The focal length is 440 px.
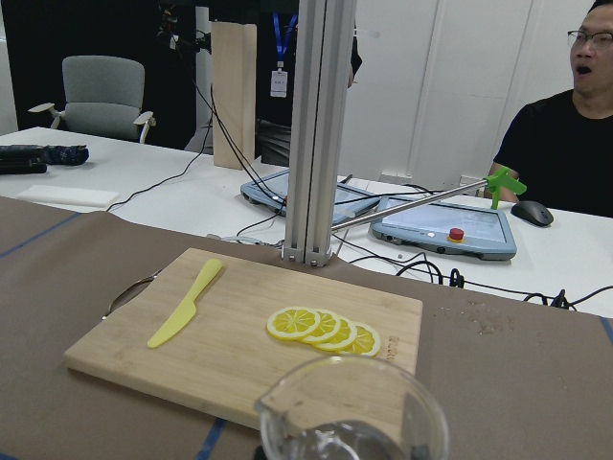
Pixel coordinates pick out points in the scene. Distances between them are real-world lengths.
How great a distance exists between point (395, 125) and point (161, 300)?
2.122 m

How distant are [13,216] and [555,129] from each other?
1452mm

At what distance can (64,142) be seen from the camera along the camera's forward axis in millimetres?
1417

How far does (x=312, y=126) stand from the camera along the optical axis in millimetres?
549

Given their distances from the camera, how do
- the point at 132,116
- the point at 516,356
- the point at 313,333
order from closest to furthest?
the point at 313,333 → the point at 516,356 → the point at 132,116

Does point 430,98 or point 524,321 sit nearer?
point 524,321

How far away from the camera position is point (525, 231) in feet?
3.484

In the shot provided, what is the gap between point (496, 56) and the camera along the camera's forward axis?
2.168 m

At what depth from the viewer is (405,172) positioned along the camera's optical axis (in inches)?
99.28

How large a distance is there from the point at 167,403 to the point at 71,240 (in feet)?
1.210

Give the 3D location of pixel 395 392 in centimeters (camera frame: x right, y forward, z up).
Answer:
(5.2, 26.5, -9.8)

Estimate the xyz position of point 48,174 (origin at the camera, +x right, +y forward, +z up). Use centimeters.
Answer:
(-67.9, 115.8, 14.0)

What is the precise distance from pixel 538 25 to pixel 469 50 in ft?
1.030

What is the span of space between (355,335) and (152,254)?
1.091 feet

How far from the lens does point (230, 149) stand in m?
1.288

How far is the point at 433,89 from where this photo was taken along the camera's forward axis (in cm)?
230.1

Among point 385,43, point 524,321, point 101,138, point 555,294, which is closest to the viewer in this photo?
point 524,321

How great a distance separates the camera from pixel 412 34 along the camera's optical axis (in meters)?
2.225

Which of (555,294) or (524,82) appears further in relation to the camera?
(524,82)

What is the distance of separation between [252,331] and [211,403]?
0.101 metres

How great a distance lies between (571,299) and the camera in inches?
31.79

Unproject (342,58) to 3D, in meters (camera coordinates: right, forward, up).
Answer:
(0.040, 0.510, 0.195)

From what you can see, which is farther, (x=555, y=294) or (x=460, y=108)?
(x=460, y=108)
